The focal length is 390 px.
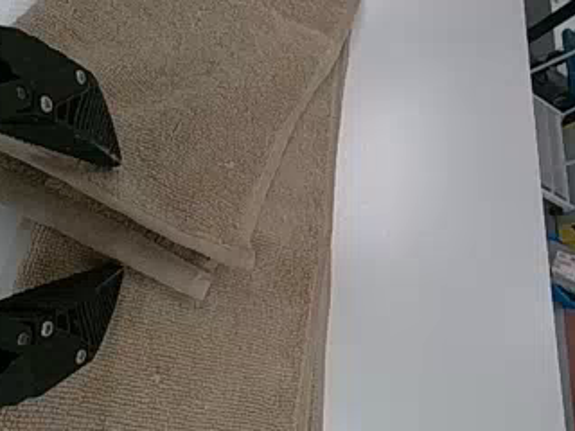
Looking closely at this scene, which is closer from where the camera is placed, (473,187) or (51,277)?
(51,277)

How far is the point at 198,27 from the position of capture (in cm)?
25.1

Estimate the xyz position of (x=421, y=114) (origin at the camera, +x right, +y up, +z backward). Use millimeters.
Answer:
(117, 90, -352)

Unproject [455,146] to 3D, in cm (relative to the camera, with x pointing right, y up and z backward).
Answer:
(15.1, 6.3, -36.3)

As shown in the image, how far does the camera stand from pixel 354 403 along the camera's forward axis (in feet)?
0.80

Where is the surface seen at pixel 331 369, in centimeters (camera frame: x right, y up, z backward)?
(2.7, -9.4, -24.2)

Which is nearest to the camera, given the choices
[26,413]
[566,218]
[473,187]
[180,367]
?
[26,413]

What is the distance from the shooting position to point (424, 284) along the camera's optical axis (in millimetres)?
300

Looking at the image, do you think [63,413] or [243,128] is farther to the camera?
[243,128]

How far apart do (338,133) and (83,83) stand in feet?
0.60

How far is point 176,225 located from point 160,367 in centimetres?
7.2

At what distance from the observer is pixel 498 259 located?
348 mm

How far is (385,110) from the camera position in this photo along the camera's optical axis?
13.00 inches

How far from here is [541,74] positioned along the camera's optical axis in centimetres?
225.4

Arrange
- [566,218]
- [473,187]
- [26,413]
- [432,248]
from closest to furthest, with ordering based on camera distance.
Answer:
[26,413]
[432,248]
[473,187]
[566,218]

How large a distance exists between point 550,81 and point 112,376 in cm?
273.7

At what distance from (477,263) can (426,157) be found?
0.320 ft

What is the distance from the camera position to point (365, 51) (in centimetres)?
33.9

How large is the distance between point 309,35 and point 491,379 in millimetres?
298

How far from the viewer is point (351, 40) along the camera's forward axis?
33.3cm

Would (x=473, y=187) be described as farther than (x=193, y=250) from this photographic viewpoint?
Yes

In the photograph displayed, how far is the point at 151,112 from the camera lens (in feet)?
0.71

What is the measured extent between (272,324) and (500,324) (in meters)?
0.21
